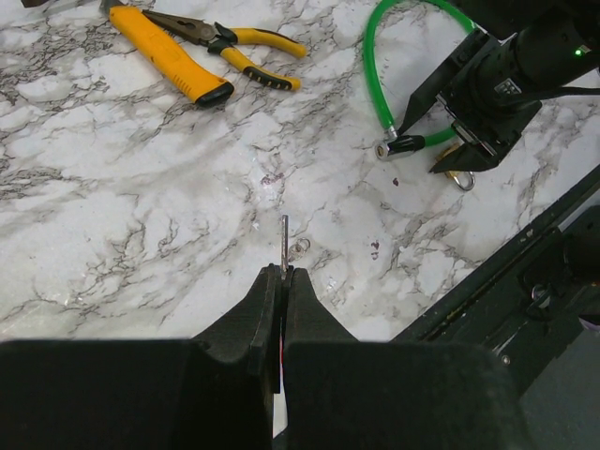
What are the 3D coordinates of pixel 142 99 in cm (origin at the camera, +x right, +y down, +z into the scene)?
(-14.9, -12.0, 33.9)

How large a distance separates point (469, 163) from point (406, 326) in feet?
0.600

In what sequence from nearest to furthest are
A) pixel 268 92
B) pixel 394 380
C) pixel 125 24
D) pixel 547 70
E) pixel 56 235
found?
1. pixel 394 380
2. pixel 547 70
3. pixel 56 235
4. pixel 125 24
5. pixel 268 92

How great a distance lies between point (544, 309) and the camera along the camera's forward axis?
0.456 m

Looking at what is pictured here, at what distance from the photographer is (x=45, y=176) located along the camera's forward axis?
302 millimetres

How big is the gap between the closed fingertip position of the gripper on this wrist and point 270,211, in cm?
21.9

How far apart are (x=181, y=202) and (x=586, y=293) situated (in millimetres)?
533

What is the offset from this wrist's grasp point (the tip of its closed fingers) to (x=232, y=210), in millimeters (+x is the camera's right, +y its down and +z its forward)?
(-61, -37, 202)

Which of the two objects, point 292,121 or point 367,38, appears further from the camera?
point 367,38

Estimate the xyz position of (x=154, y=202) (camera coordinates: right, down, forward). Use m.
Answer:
(-0.133, -0.024, 0.328)

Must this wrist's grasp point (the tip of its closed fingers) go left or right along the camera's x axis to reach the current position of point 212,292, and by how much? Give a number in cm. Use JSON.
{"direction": "left", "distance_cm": 7.6}

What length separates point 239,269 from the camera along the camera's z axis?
34.4 centimetres

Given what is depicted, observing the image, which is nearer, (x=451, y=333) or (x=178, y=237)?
(x=178, y=237)

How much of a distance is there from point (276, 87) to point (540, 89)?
0.783ft

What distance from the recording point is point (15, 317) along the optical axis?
28.0 cm

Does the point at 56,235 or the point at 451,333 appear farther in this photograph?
the point at 451,333

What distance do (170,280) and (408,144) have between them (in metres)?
0.286

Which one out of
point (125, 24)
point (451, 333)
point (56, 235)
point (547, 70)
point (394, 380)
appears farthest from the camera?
point (451, 333)

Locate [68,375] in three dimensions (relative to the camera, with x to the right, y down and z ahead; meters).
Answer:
(-0.021, 0.013, 0.033)

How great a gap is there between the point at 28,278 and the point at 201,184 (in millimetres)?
157

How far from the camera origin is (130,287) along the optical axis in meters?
0.311

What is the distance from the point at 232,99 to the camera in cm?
36.8

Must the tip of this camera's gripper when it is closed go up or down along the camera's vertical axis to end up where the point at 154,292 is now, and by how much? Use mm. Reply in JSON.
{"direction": "down", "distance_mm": 36}

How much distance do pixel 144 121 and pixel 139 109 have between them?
13 millimetres

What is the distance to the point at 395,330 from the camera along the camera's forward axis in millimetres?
390

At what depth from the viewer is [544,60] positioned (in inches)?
10.53

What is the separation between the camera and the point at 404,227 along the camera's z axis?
414 millimetres
